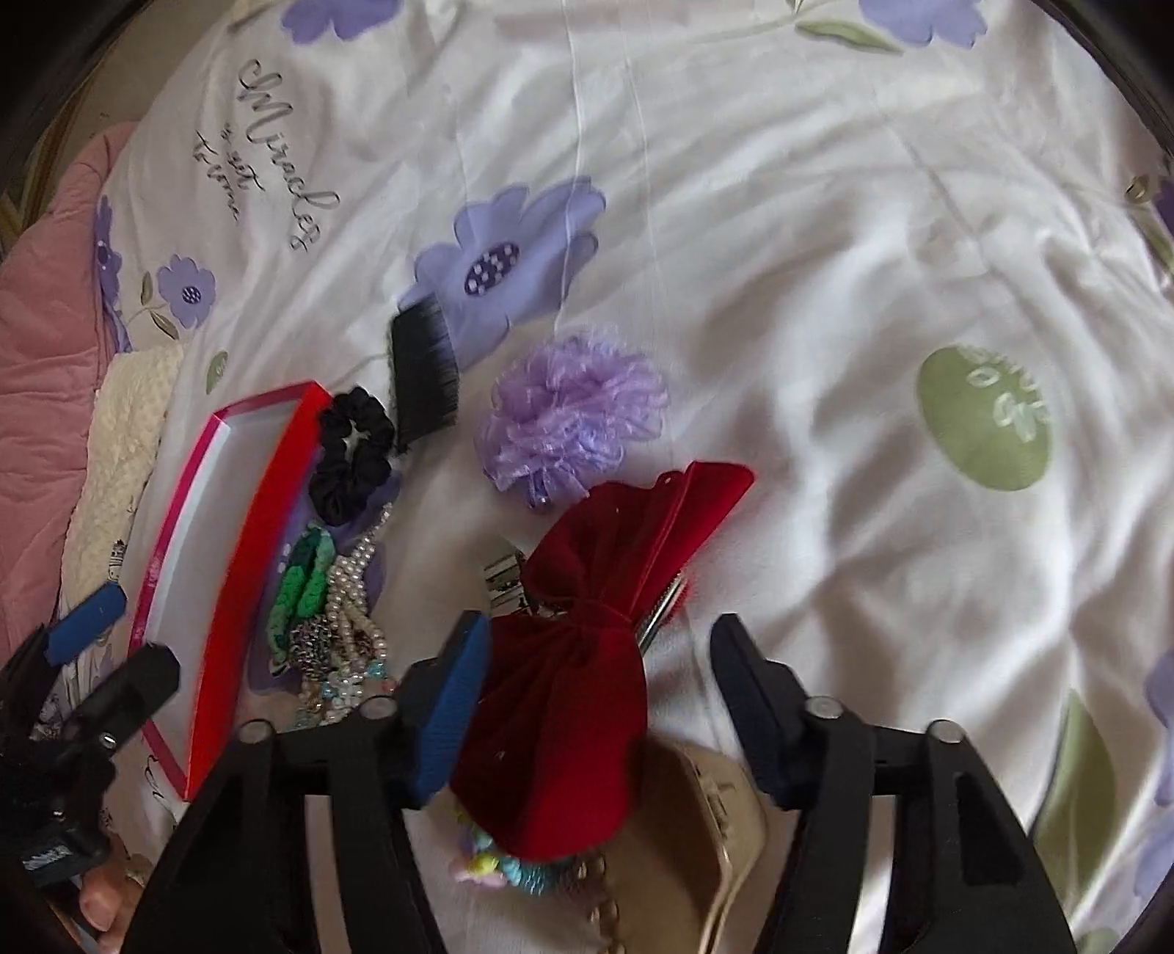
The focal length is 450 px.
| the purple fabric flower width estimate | 7 cm |
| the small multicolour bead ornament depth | 10 cm |
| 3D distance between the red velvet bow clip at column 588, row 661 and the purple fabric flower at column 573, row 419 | 8 cm |
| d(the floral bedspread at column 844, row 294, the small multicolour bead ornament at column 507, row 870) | 25 cm |
